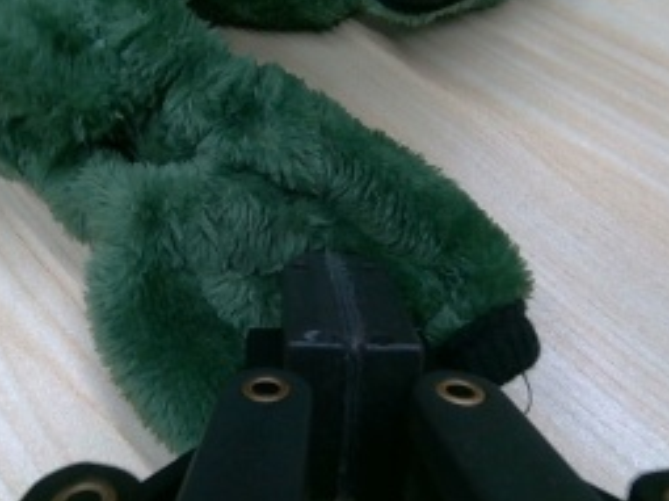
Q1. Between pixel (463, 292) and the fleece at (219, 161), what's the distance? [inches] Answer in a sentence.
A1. Measured point to point, pixel (463, 292) and the fleece at (219, 161) are 1.8 in apart.

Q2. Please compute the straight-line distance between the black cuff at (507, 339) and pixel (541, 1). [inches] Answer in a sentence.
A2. A string stretched from the black cuff at (507, 339) to pixel (541, 1) would measure 4.3 in.

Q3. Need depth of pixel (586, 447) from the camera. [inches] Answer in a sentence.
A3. Along the camera's viewing axis, pixel (586, 447) is 4.4 in out.

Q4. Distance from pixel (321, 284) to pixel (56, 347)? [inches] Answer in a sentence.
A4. The direct distance between pixel (56, 347) and pixel (321, 284) works out to 2.5 in.

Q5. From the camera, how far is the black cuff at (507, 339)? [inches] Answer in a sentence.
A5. The camera depth at the black cuff at (507, 339) is 3.6 in.

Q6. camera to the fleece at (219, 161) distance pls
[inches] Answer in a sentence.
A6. The fleece at (219, 161) has a depth from the camera of 3.8 in.

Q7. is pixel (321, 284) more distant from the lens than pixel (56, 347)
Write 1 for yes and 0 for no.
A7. 0

